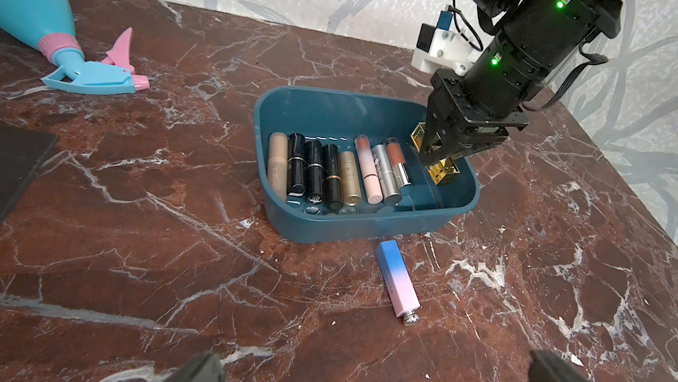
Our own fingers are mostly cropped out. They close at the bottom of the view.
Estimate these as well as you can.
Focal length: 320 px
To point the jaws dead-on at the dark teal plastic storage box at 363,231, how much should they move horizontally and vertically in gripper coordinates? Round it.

0.01 m left, 0.09 m down

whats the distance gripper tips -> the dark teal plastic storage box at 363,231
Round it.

0.22 m

